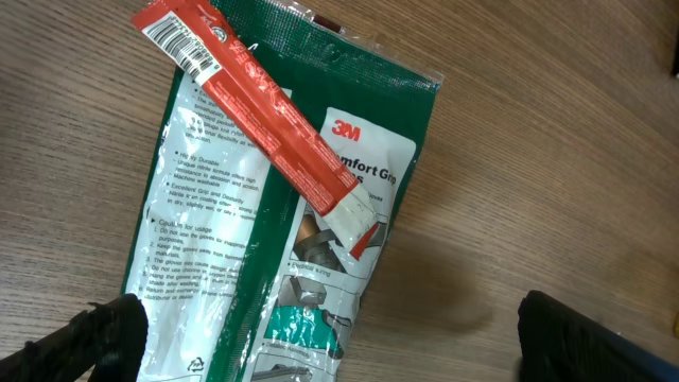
Is point column 566, row 72 nearer to the camera than point column 89, row 150, or the other way round? Point column 89, row 150
What is the depth value of point column 354, row 339? Roughly is fine. 220 mm
Estimate how far from the lens point column 462, row 351 is. Roughly is fine. 252 mm
How far is point column 403, row 274 from where the picture was taken? Roughly is fine. 227 mm
What's the range from the camera to point column 256, row 320? Roughly is fine. 185 mm
Distance, point column 256, row 320 to point column 354, row 339? Roughly is fine. 69 mm
